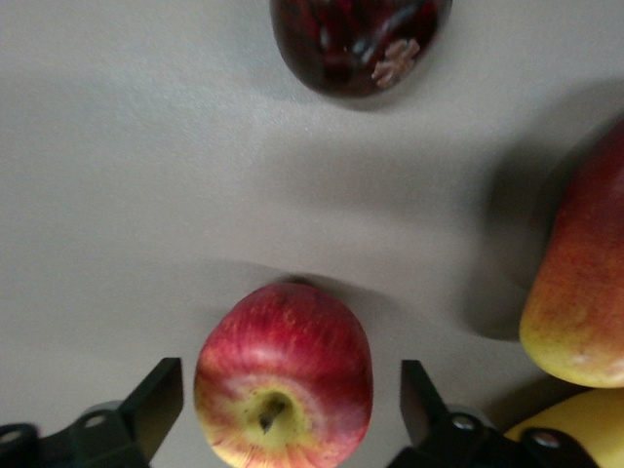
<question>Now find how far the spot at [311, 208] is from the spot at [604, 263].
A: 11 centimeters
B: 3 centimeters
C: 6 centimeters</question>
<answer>A</answer>
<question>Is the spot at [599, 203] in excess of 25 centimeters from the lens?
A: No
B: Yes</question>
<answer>A</answer>
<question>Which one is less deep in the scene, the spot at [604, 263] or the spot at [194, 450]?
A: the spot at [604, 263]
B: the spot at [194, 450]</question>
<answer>A</answer>
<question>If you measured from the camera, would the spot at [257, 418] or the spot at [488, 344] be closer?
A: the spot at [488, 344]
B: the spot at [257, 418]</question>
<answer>B</answer>
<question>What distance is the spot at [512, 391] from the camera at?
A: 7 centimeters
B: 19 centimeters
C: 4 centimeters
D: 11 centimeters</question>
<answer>B</answer>
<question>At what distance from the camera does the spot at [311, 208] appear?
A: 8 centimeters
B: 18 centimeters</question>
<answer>B</answer>
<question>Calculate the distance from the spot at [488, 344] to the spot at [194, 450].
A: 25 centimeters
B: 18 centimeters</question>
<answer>B</answer>
